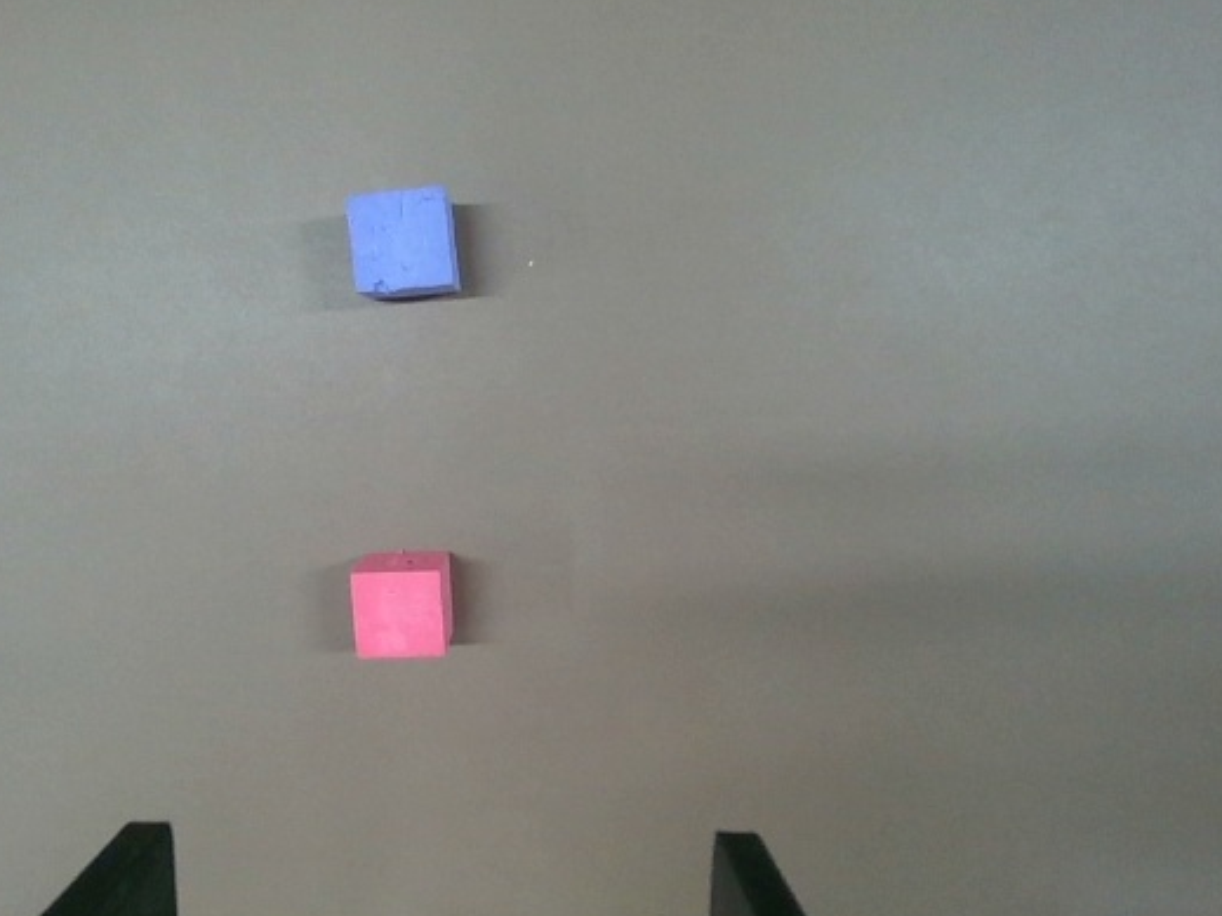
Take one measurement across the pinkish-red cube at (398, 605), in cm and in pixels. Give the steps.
True size ~ 6.4 cm
Edge pixels: (354, 605), (450, 605)
Size in pixels = 450 - 354 = 96 px
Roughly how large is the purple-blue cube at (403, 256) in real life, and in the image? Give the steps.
True size ~ 6.2 cm
Edge pixels: (397, 192), (408, 295)
Size in pixels = sqrt((408 - 397)**2 + (295 - 192)**2) = 104 px
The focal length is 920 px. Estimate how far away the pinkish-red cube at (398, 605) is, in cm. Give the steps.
Distance = focal length * true size / size in pixels = 920 * 6.4 / 96 = 61.3 cm
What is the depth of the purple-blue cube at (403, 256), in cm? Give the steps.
Distance = focal length * true size / size in pixels = 920 * 6.2 / 104 = 54.8 cm
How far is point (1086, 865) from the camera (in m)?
0.683
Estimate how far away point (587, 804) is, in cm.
68.9
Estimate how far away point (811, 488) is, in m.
0.638
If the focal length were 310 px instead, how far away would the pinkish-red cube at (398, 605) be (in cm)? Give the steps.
Distance = focal length * true size / size in pixels = 310 * 6.4 / 96 = 20.7 cm
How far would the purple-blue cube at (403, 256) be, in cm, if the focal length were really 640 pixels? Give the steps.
Distance = focal length * true size / size in pixels = 640 * 6.2 / 104 = 38.2 cm
